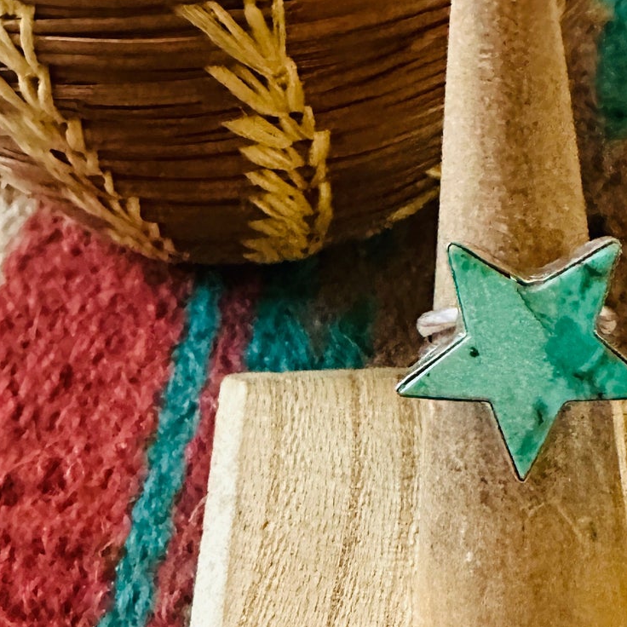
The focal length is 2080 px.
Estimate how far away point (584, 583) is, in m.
0.212
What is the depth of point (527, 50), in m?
0.197
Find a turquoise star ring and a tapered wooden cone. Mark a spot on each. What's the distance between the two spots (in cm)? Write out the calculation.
Turquoise star ring: pixel (526, 345), depth ≈ 19.5 cm
Tapered wooden cone: pixel (521, 215), depth ≈ 19.9 cm
Offset in the image plane ≈ 1.3 cm
Depth offset = 19.9 - 19.5 = 0.4 cm
Total distance = sqrt(offset in the image plane^2 + depth offset^2) = sqrt(1.3^2 + 0.4^2) = 1.4 cm
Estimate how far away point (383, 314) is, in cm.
28.4
